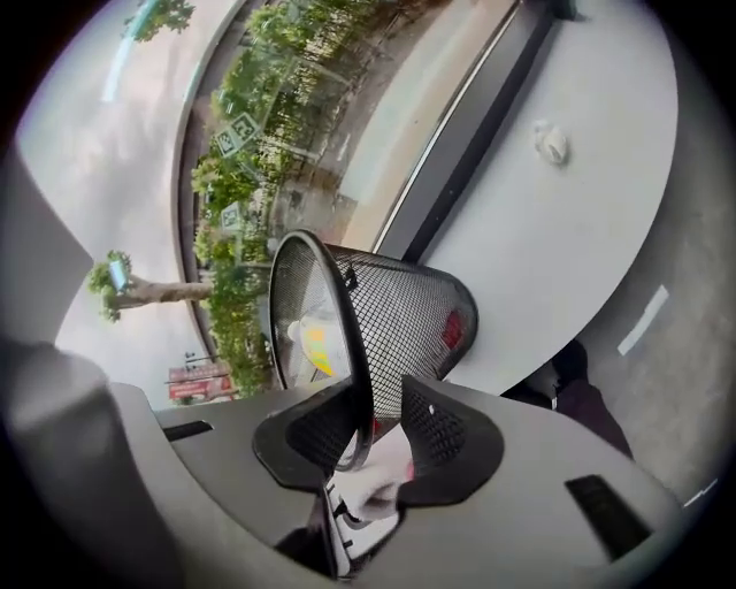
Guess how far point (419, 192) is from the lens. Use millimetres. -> 282
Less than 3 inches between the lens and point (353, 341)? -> no
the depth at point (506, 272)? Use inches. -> 9.0
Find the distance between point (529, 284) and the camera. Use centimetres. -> 20.4
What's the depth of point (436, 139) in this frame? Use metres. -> 0.238
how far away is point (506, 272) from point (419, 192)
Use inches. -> 7.9
